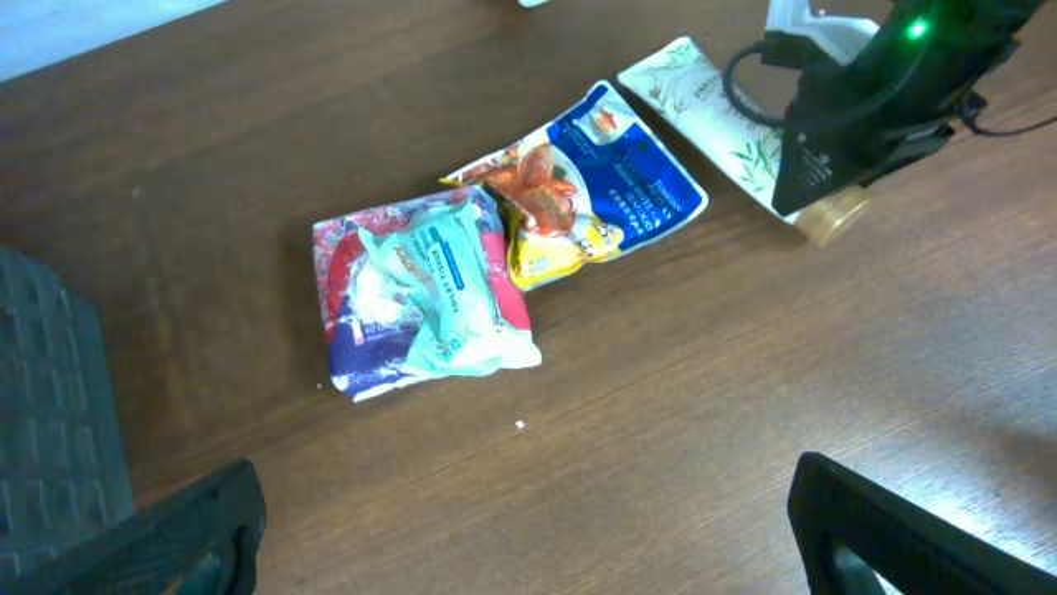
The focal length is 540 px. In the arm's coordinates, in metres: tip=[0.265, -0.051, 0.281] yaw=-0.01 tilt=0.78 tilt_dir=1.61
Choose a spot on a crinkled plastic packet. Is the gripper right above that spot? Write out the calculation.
Crinkled plastic packet: pixel (600, 192)
Where the gripper would land: (546, 480)
Offset right in the image ~ 0.040 m
Offset up in the image ~ 0.202 m
Image right, in the arm's axes = (cos(yaw), sin(yaw)) = (cos(-0.01), sin(-0.01)) = (1.000, -0.010)
Image up, in the arm's axes = (-sin(yaw), cos(yaw)) = (0.010, 1.000)
Move = offset right * image right + offset up * image up = 0.040 * (1.000, -0.010) + 0.202 * (0.010, 1.000) = (0.042, 0.202) m
Target = tip + move = (0.265, -0.051) + (0.042, 0.202) = (0.307, 0.151) m
Length of the move = sqrt(0.042**2 + 0.202**2) = 0.206 m
Lined up (within 0.02 m)? 0.206 >= 0.02, so no
